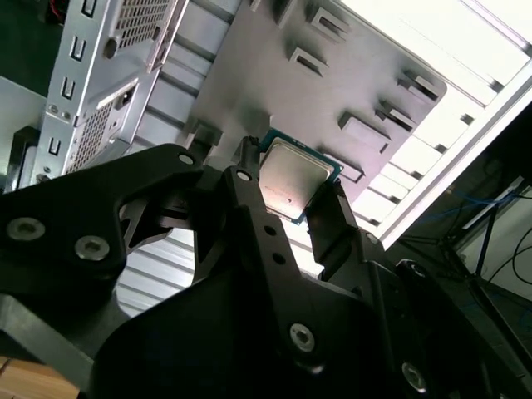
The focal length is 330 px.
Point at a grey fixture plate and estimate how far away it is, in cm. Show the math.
Position in the image: (361, 76)
Edges: (219, 53), (405, 139)
Apparent size = √((405 − 219)² + (139 − 53)²) = 205 px
True size ≈ 21.4 cm
Depth = focal length × true size / apparent size = 330 × 21.4 / 205 = 34.4 cm
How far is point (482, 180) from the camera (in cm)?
134.1
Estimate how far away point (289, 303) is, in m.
0.07
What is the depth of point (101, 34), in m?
0.16
